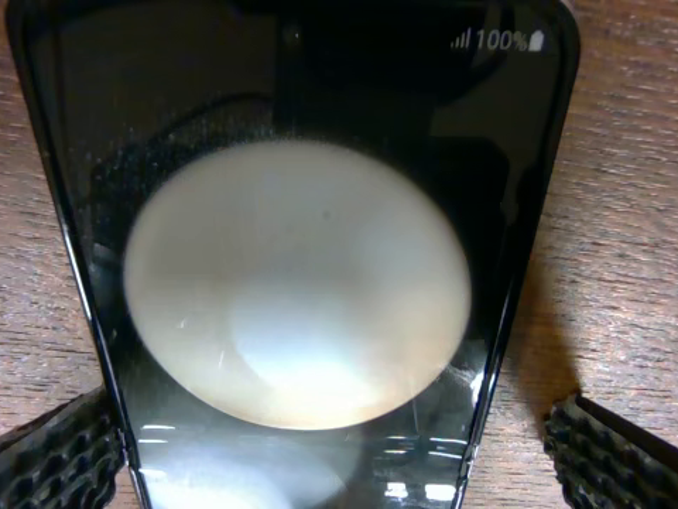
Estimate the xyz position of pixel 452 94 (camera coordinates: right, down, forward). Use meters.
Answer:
(0.017, -0.024, 0.067)

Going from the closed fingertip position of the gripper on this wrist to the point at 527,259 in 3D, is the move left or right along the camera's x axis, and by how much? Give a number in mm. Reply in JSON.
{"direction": "right", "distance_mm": 32}

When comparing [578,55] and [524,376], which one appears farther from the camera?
[524,376]

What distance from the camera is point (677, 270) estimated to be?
81 millimetres

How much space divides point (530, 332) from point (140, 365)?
0.08 m

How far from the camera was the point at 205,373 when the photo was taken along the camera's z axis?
0.09 m

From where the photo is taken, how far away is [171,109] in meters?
0.07

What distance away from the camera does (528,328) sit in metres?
0.09

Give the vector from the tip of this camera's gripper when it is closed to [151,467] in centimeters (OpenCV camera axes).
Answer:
(-4.2, 1.3, 0.6)

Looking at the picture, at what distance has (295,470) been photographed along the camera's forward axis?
100 mm

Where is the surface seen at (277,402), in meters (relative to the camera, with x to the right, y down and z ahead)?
(-0.012, 0.028, 0.087)

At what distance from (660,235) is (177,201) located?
0.269ft

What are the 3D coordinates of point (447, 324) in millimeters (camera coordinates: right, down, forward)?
(19, 12, 81)

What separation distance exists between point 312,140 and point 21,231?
56 millimetres

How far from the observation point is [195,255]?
0.08 m

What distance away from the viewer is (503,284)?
3.19 inches

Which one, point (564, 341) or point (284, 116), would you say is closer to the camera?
point (284, 116)

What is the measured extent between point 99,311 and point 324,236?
45 mm

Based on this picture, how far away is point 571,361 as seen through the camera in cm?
9.1

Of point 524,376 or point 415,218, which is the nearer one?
point 415,218

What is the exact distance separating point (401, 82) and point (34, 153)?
6.0 cm

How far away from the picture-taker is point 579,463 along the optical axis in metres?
0.09

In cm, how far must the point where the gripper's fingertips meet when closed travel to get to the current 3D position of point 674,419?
7.2

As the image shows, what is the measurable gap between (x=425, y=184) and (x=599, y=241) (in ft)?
0.11
